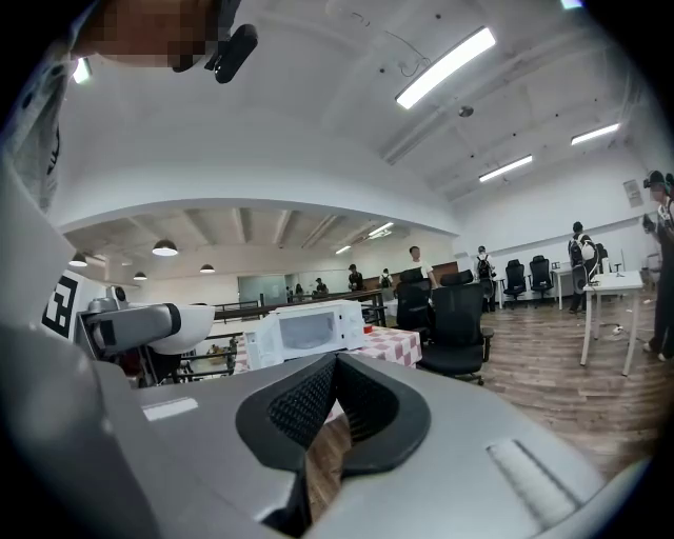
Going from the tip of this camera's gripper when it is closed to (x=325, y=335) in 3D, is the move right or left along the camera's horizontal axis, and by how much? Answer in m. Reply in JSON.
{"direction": "left", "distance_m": 0.068}

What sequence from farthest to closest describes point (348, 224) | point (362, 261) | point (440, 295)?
point (362, 261) > point (348, 224) > point (440, 295)

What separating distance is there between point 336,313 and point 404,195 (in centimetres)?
294.2

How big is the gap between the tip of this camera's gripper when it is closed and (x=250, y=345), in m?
0.366

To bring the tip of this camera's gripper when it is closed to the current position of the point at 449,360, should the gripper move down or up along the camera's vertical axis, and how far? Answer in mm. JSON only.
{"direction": "down", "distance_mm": 603}

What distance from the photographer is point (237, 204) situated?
59.46 inches

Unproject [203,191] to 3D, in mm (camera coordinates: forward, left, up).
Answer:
(1244, 1385, 839)

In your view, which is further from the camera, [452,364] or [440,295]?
[440,295]

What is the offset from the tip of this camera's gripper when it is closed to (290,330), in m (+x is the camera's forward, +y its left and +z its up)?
(0.813, 0.286, -0.301)

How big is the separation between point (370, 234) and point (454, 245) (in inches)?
106.35

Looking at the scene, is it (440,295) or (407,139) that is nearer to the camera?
(440,295)

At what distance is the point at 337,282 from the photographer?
619.6cm

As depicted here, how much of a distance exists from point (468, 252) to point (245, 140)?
546.1cm

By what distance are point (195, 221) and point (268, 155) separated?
12.647 feet

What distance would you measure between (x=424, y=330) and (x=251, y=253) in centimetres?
583.5

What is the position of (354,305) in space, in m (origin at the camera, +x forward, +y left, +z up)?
(0.800, -0.083, -0.172)

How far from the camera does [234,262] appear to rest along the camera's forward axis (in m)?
5.063

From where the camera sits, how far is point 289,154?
176.7 centimetres

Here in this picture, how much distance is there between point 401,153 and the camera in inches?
95.04

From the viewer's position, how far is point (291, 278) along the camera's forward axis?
228.86 inches

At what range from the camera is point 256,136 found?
1.575 metres

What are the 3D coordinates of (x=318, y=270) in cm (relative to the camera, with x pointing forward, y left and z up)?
(616.8, 76.4, 8.6)

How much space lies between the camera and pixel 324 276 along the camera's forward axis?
6.048 m

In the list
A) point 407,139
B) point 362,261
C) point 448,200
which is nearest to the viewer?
point 407,139

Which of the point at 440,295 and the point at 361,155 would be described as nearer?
the point at 440,295

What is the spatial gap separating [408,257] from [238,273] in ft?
19.854

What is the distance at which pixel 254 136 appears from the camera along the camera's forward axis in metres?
1.561
